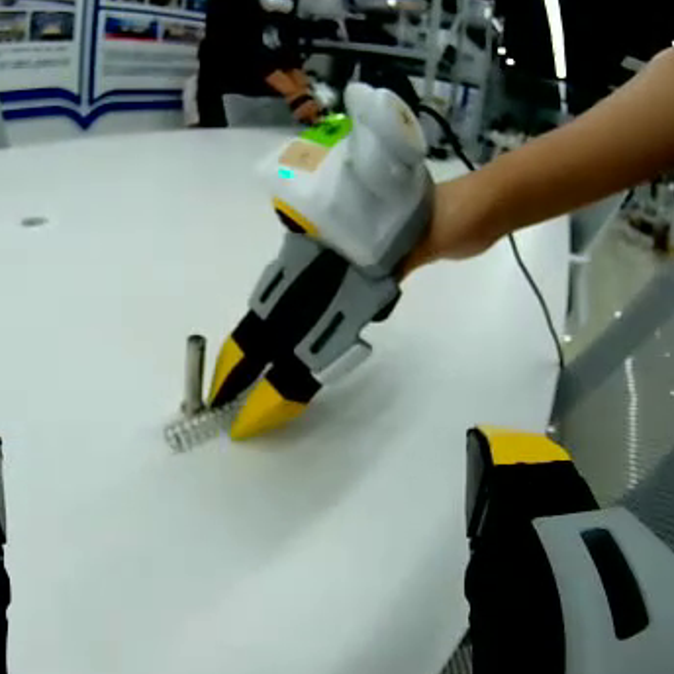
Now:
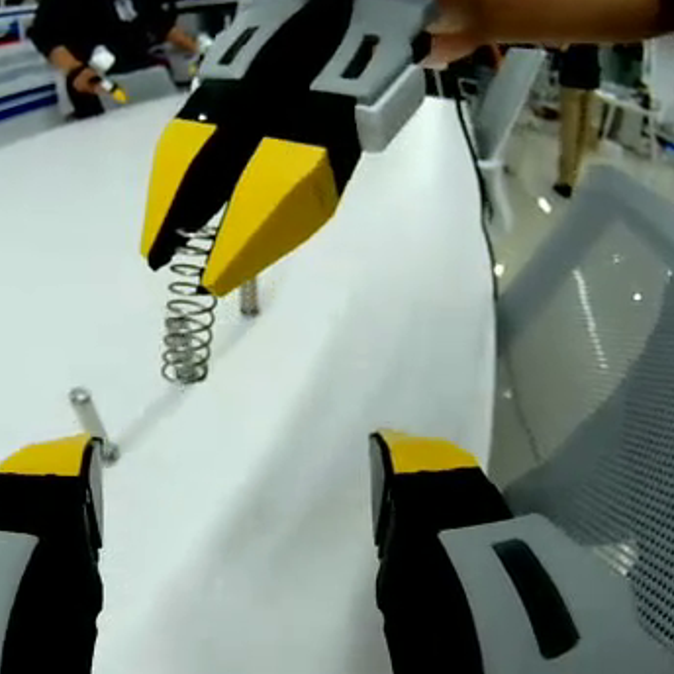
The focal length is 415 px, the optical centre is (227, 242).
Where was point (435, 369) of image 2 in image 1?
[498, 411]
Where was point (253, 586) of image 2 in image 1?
[302, 552]
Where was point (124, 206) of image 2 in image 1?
[242, 212]
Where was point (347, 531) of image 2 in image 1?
[396, 524]
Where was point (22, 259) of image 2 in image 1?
[139, 231]
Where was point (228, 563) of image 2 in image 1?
[284, 526]
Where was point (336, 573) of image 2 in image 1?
[378, 558]
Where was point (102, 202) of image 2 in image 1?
[222, 204]
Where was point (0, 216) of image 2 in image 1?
[121, 191]
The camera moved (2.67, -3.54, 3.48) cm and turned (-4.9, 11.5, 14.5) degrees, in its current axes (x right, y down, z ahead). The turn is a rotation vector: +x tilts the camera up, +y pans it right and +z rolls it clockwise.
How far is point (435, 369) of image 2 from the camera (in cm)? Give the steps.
Match in image 1: (498, 411)
Lens distortion: too large to triangulate
Estimated depth ≈ 26.8 cm
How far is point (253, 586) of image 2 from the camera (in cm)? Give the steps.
Match in image 1: (302, 552)
Lens distortion: too large to triangulate
Estimated depth ≈ 15.0 cm
